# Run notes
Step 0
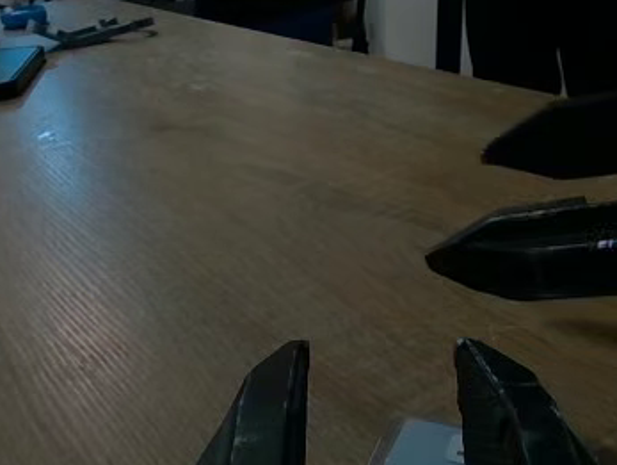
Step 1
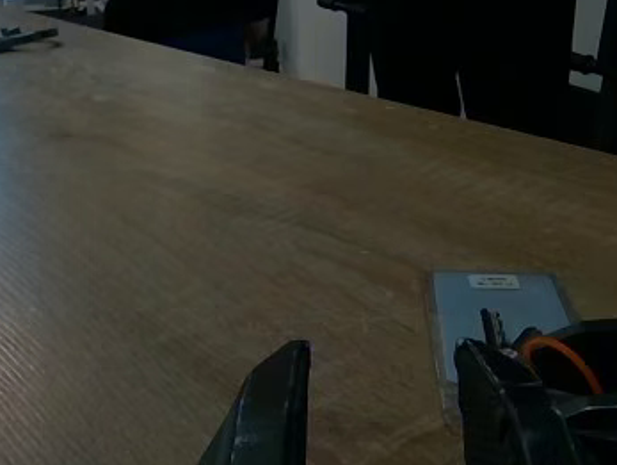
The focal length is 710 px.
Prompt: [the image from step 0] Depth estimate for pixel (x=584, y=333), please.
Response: ~27.3 centimetres

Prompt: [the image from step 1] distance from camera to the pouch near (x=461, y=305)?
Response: ~32.0 centimetres

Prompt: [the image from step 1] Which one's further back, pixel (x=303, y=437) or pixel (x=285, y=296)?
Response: pixel (x=285, y=296)

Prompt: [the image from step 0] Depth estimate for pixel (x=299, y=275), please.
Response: ~32.7 centimetres

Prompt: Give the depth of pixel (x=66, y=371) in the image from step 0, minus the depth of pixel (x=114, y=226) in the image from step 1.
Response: -12.7 centimetres

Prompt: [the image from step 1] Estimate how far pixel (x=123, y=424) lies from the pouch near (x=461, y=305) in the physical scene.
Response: ~15.5 centimetres

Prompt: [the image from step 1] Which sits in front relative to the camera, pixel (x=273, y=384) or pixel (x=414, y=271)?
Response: pixel (x=273, y=384)

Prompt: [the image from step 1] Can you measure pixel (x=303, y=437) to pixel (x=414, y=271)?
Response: ~27.4 centimetres

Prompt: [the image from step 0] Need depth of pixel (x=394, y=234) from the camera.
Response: ~36.1 centimetres

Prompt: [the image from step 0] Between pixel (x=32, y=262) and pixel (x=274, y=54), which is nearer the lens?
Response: pixel (x=32, y=262)

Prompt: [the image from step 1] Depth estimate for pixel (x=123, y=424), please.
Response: ~24.4 centimetres

